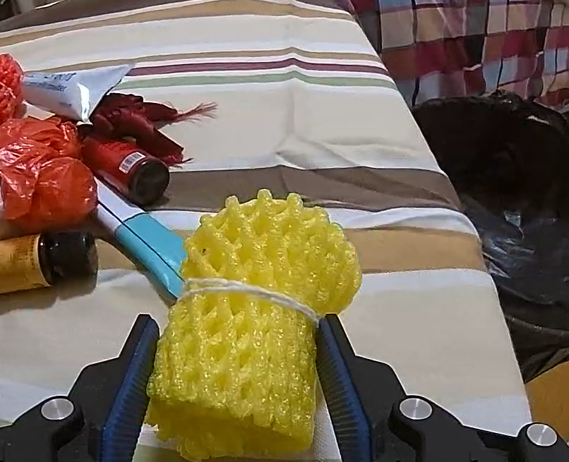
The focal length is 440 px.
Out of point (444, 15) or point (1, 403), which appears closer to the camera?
point (1, 403)

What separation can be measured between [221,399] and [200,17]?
361mm

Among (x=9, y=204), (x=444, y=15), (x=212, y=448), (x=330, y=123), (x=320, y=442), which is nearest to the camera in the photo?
(x=212, y=448)

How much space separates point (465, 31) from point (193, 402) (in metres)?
0.745

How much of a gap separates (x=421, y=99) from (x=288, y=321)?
659 mm

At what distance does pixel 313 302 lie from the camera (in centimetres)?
12.0

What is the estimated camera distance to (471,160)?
1.452ft

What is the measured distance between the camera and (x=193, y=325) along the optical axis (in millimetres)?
104

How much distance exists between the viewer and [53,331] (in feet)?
0.515

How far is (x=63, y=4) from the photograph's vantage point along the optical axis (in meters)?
0.377

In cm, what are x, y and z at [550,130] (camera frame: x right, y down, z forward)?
(27.9, -10.0, 38.3)

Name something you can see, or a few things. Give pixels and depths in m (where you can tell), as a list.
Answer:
- yellow foam net (249, 329)
- black-lined trash bin (549, 215): 0.408 m

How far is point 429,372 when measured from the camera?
0.488ft

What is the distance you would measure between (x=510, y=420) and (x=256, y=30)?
0.329m

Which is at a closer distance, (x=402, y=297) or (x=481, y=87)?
(x=402, y=297)

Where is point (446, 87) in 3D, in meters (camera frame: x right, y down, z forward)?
(0.288, -0.247, 0.696)

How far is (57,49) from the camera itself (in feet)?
1.116

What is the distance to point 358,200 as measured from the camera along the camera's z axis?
0.202m
